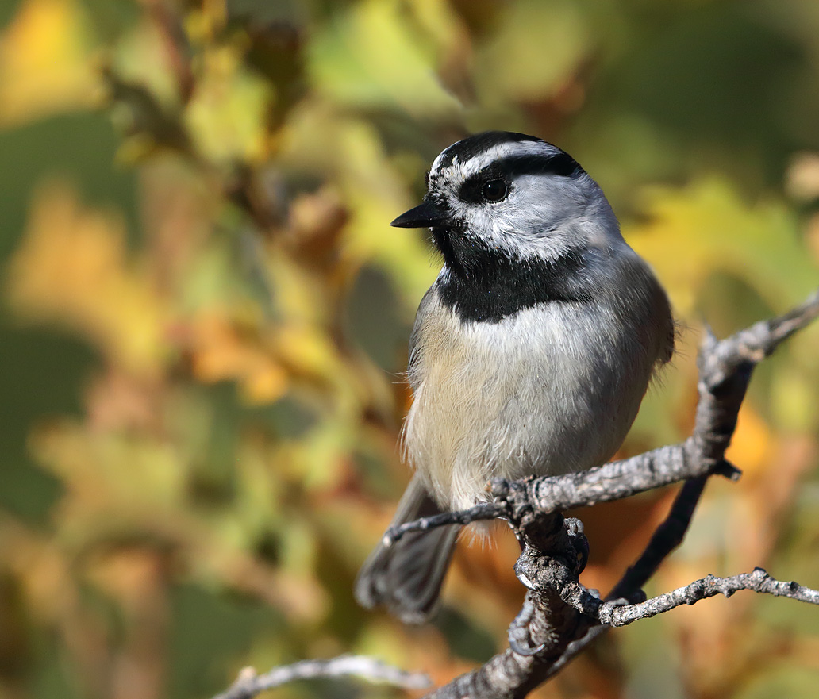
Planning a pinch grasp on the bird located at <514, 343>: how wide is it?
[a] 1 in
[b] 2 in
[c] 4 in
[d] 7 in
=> [b]
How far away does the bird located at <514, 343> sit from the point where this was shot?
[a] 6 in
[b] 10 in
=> [b]
